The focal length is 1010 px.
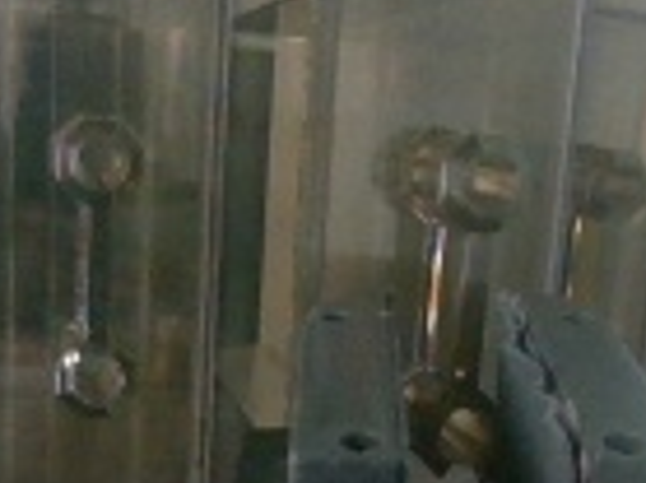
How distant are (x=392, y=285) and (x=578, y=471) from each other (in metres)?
0.05

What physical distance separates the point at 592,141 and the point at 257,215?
0.05 metres

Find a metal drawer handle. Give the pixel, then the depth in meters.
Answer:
[439,285], 0.119 meters

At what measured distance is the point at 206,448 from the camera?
0.385ft

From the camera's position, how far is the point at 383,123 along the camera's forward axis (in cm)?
11.5

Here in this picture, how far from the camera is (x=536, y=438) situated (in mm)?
84

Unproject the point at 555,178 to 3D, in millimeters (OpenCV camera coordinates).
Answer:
(29, -8, 127)

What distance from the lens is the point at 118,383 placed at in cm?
10.7

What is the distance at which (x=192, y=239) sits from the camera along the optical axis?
10.9 centimetres

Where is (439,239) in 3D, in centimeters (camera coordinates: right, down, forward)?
(1.4, 0.0, 11.9)

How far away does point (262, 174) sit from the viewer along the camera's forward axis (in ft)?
0.36

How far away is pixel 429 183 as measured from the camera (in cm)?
11.7

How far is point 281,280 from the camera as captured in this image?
0.11 meters

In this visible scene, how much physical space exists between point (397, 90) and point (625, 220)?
0.143ft
